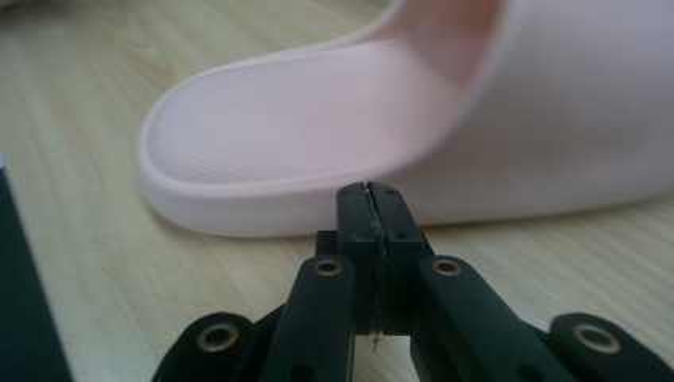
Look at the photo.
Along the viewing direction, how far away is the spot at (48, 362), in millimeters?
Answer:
Roughly 121 mm.
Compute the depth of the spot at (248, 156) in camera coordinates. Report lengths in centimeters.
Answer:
Depth: 15.4 cm.
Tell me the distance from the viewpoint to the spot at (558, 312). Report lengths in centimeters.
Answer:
About 11.6 cm.
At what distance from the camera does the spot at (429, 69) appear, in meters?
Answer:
Roughly 0.185 m.
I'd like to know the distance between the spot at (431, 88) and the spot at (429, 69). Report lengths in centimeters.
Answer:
1.5 cm
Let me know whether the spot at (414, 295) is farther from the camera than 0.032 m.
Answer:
yes
